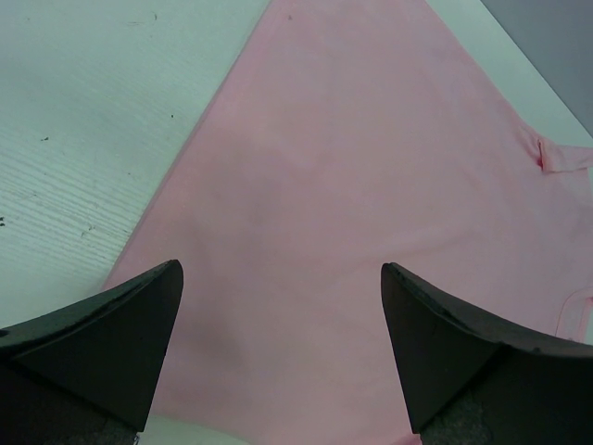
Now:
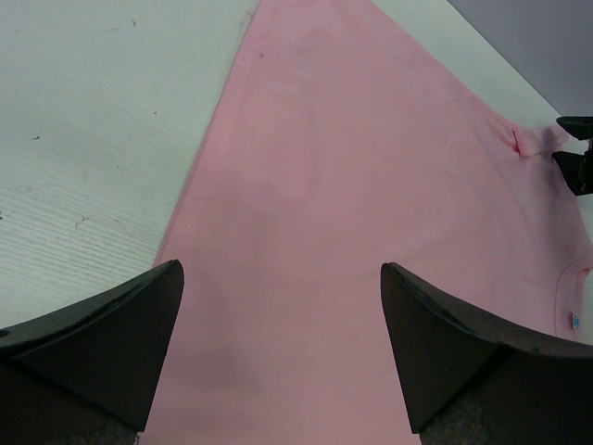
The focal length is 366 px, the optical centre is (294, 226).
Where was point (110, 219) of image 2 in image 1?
[118, 229]
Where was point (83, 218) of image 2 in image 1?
[90, 227]
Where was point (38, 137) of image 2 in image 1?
[47, 138]
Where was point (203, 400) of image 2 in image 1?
[203, 421]
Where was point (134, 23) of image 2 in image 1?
[156, 16]
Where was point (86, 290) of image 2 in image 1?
hidden
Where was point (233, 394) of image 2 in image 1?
[234, 416]
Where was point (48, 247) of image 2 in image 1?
[52, 258]
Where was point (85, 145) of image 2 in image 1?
[96, 148]
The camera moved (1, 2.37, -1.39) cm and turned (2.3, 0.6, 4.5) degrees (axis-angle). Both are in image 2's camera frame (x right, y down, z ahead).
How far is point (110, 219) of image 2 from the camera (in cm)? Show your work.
Same point in image 1: (118, 229)
Lens distortion: small
With the camera's turn undone = (118, 229) rotated by (-2.3, -0.6, -4.5) degrees = (114, 258)
Disparity in y = 258 - 219 = 39 px
Pixels from centre = 258 - 226 = 32 px
Depth = (focal length * move down - pixels from centre * move ahead) / disparity = (366 * 2.37 - 32 * (-1.39)) / 39 = (867.42 - (-44.48)) / 39 = 911.9 / 39 = 23.4 cm
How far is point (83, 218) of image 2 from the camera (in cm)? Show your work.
Same point in image 1: (90, 227)
Lens distortion: small
With the camera's turn undone = (90, 227) rotated by (-2.3, -0.6, -4.5) degrees = (86, 258)
Disparity in y = 258 - 218 = 40 px
Pixels from centre = 258 - 226 = 32 px
Depth = (focal length * move down - pixels from centre * move ahead) / disparity = (366 * 2.37 - 32 * (-1.39)) / 40 = (867.42 - (-44.48)) / 40 = 911.9 / 40 = 22.8 cm
